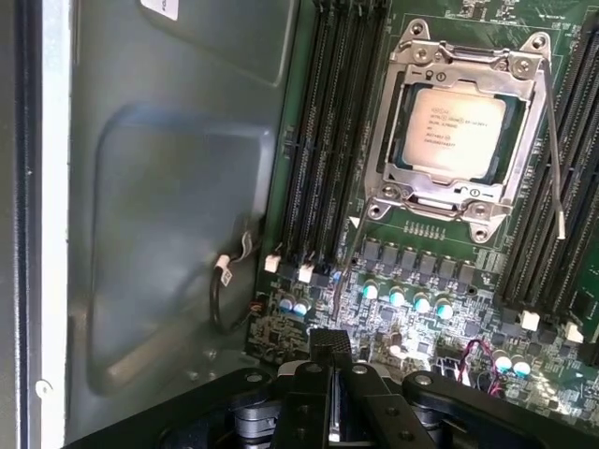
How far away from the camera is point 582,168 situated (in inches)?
6.83

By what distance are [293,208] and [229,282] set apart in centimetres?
5.6

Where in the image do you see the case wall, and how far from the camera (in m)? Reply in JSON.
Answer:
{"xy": [168, 207], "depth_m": 0.133}

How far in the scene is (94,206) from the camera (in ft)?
0.319

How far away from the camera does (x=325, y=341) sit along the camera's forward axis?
14.9 centimetres

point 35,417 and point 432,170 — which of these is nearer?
point 35,417

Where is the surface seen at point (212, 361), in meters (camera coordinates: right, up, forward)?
(-0.045, -0.068, 0.190)

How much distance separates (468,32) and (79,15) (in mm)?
170

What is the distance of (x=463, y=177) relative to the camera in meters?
0.184

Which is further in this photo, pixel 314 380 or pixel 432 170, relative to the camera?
pixel 432 170

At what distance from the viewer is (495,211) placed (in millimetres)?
188

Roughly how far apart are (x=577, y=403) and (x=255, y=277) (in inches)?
7.58

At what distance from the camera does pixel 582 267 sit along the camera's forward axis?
178 mm

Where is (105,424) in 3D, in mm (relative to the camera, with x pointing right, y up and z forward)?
(-63, -63, 119)

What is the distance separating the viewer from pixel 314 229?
214 mm

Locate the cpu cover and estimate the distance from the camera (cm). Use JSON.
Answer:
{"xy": [393, 132], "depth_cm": 18.8}

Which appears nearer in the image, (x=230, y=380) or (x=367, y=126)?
(x=230, y=380)

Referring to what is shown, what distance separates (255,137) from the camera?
191mm

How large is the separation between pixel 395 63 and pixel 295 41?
0.054m
